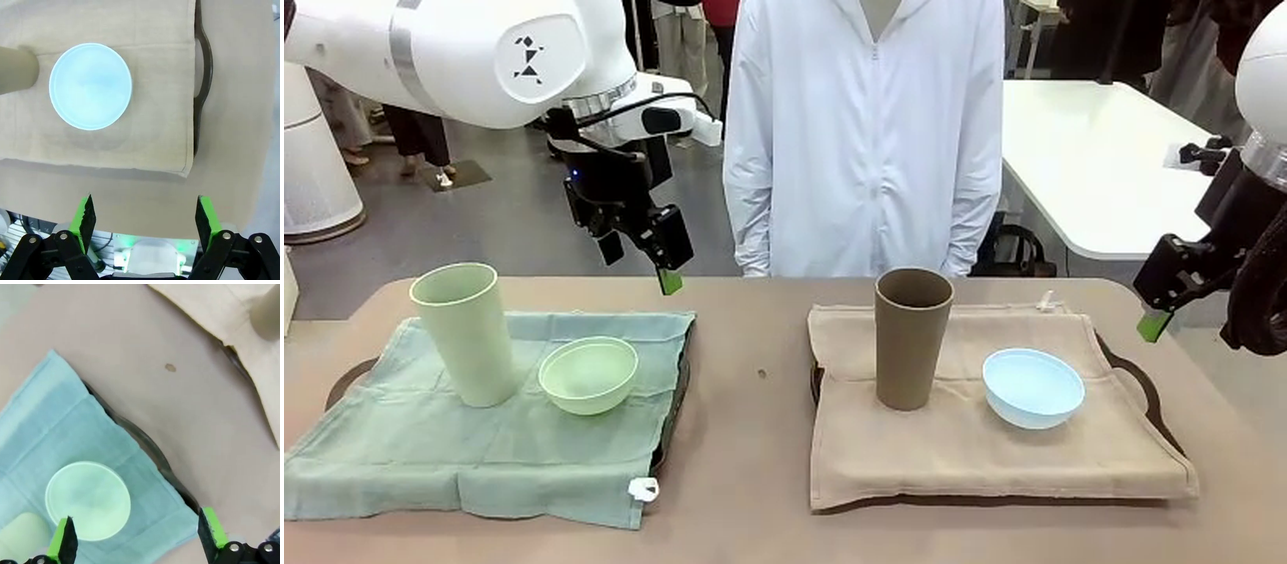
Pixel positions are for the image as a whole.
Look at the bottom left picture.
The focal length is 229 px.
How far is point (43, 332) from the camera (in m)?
0.308
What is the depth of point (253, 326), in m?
0.279
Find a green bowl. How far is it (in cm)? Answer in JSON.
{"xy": [88, 500], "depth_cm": 33.2}
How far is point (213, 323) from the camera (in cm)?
28.0
